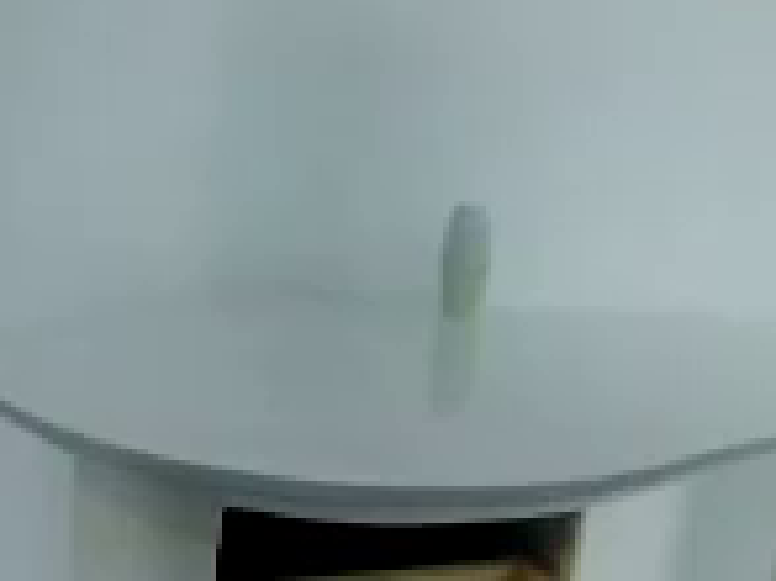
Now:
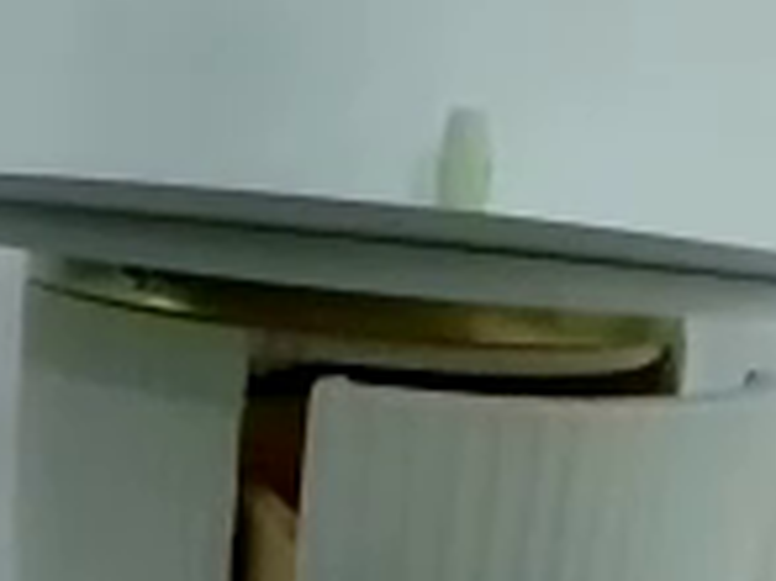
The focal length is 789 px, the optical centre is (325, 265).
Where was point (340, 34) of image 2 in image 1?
[359, 132]
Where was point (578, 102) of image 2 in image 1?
[585, 181]
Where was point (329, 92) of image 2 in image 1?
[349, 185]
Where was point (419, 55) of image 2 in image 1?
[433, 147]
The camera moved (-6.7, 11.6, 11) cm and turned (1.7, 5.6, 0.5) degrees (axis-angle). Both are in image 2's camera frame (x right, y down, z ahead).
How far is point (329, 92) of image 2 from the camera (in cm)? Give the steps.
Same point in image 1: (349, 185)
Lens distortion: small
Without the rotation = (349, 185) rotated by (-1.7, -5.6, -0.5) degrees = (271, 209)
Shift in y = 209 - 92 = 117 px
Pixels from centre = 209 - 265 = -56 px
Depth = (focal length * move down - pixels from centre * move ahead) / shift = (789 * 11.6 - (-56) * 11) / 117 = (9152.4 - (-616)) / 117 = 9768.4 / 117 = 83.5 cm
